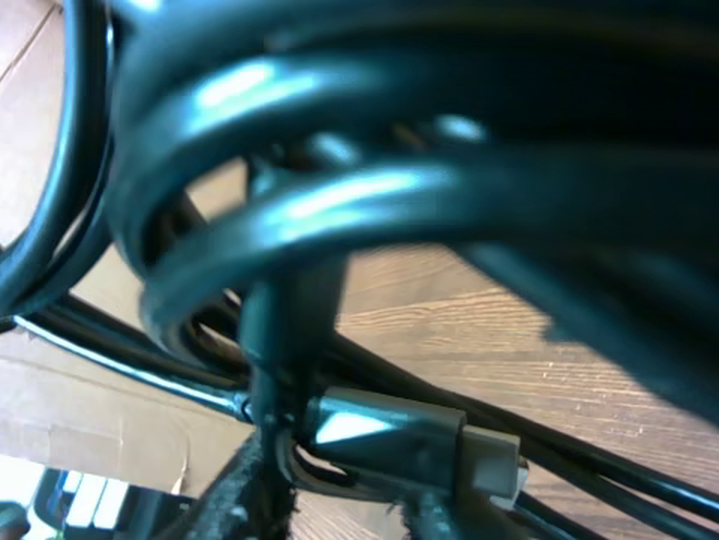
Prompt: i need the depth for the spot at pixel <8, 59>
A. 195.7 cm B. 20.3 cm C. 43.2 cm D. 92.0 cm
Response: D. 92.0 cm

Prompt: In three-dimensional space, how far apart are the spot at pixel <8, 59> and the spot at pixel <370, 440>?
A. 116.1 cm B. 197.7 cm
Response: A. 116.1 cm

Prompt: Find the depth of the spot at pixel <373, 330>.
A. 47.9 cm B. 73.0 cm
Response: B. 73.0 cm

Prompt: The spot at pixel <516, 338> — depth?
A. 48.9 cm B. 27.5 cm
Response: A. 48.9 cm

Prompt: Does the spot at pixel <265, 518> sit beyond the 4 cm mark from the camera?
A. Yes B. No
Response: A. Yes

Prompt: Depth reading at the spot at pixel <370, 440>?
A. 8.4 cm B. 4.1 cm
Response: A. 8.4 cm

